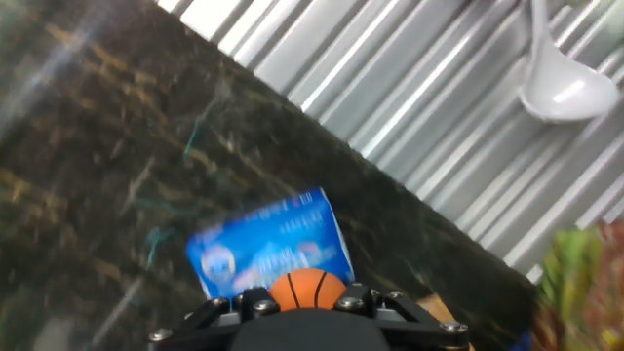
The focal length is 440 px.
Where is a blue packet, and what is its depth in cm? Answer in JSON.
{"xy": [285, 239], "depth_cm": 40.6}
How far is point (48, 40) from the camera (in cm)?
37.8
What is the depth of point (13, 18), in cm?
36.9
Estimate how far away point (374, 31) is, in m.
0.423
